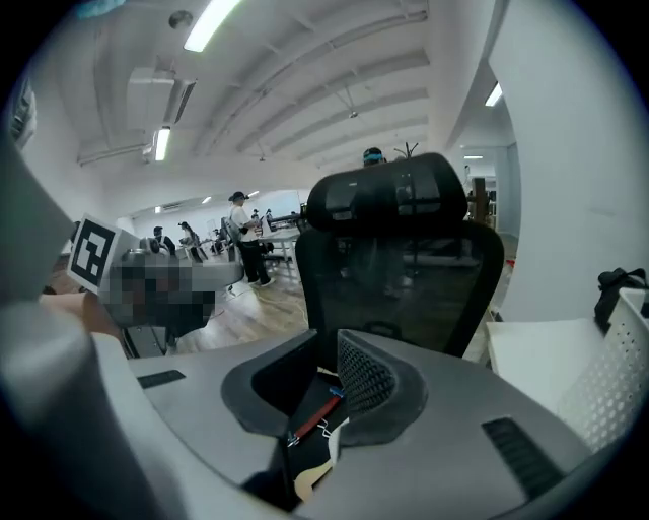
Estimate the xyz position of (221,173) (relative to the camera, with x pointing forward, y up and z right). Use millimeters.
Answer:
(4228, 2681, -3402)

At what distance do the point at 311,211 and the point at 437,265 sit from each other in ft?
1.137

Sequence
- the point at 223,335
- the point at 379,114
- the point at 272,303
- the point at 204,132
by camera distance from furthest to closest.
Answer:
1. the point at 379,114
2. the point at 204,132
3. the point at 272,303
4. the point at 223,335

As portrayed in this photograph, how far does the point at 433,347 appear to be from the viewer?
1.054 ft

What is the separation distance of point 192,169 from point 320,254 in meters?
5.662

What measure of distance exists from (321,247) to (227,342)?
1.683m

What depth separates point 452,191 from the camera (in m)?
0.237

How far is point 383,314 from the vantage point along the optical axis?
1.287 ft

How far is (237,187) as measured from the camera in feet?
15.458

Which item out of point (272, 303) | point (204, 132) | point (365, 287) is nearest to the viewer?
point (365, 287)

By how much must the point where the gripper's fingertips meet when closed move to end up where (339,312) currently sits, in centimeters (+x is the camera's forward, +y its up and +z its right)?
(36.0, -13.0, 5.4)

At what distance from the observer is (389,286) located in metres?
0.379

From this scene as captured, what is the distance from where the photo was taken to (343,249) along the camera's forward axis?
43.6cm

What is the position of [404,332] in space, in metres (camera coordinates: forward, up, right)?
(0.363, -0.212, 0.215)

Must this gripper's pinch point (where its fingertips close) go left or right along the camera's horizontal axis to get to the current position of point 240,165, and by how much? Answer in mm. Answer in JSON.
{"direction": "left", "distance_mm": 2943}

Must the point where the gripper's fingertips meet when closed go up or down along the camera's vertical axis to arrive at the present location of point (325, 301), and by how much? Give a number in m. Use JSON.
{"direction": "down", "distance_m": 0.100}

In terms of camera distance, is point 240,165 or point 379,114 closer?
point 379,114

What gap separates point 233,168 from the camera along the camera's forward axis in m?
4.493

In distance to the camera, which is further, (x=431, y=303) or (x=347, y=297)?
(x=347, y=297)

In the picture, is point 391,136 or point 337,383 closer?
point 337,383

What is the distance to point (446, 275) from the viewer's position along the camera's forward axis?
30.1cm

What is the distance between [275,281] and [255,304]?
68.2cm

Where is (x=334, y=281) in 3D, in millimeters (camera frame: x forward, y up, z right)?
(465, -85, 30)

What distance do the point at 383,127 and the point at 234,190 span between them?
5472 mm

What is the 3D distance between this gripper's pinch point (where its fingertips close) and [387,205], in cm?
30.5

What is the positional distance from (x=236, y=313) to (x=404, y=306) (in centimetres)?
219.5

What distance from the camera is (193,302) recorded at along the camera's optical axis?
14.0 cm
